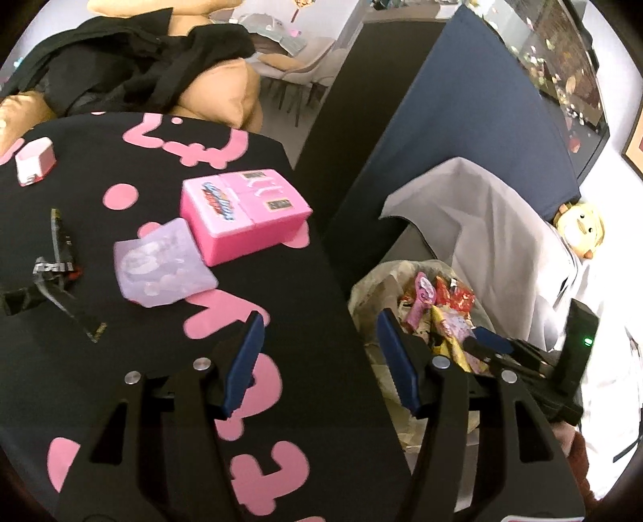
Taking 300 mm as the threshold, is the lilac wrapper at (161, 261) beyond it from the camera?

nope

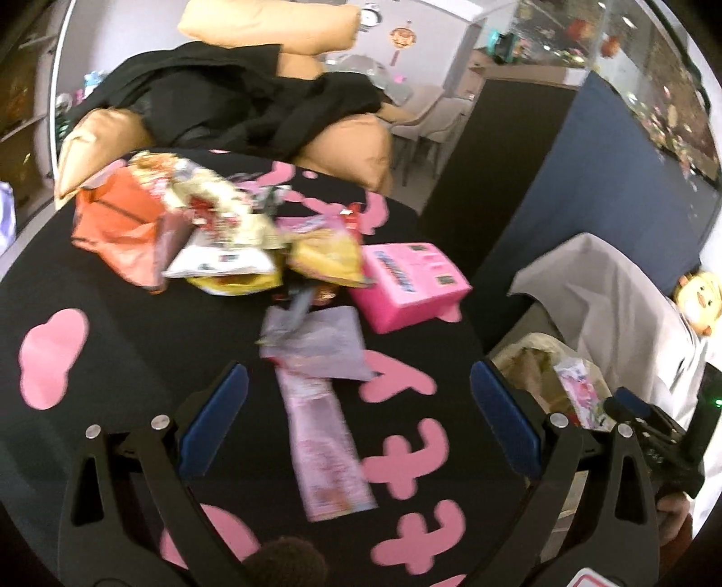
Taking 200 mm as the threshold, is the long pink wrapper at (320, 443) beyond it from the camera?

nope

